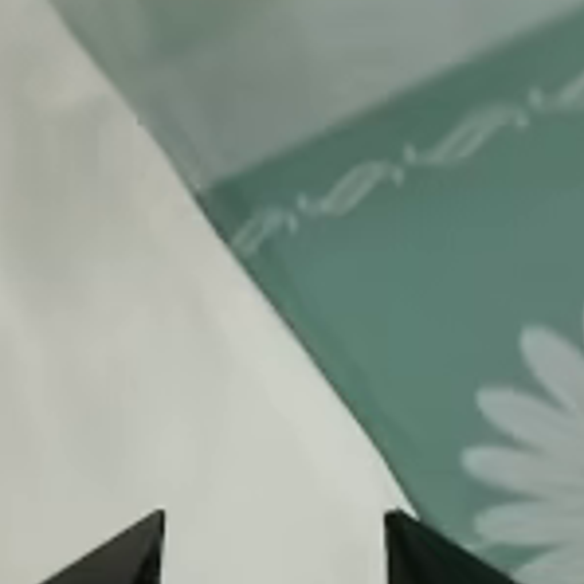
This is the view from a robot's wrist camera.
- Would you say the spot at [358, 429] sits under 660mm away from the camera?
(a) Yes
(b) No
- a
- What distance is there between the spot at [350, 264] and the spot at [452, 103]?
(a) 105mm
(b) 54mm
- b
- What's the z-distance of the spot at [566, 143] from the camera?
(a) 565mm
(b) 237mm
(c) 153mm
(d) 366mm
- b
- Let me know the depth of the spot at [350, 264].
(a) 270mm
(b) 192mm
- a
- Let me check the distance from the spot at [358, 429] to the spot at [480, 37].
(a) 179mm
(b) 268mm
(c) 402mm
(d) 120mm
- d
